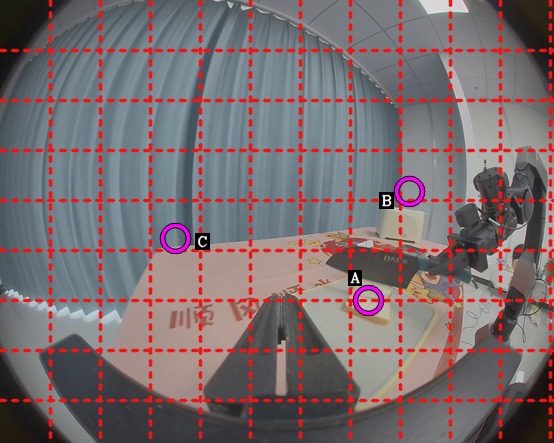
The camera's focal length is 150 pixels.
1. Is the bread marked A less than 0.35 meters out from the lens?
Yes
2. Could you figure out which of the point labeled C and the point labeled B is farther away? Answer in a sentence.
The more distant is the point labeled B.
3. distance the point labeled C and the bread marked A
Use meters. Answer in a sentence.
It comes to 0.97 meters.
